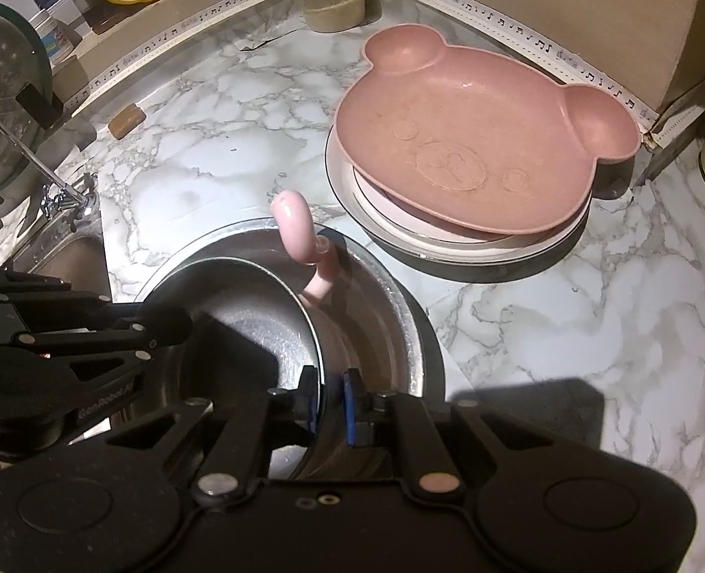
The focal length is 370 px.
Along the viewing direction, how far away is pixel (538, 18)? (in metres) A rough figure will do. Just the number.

0.24

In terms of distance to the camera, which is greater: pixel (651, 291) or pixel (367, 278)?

pixel (651, 291)

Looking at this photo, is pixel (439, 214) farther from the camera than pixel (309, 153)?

nope

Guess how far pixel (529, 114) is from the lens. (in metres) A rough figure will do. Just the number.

0.25

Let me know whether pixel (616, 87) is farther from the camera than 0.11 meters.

yep

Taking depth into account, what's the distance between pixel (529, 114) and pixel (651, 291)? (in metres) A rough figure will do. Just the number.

0.17

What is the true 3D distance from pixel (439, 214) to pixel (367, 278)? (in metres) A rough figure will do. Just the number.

0.07

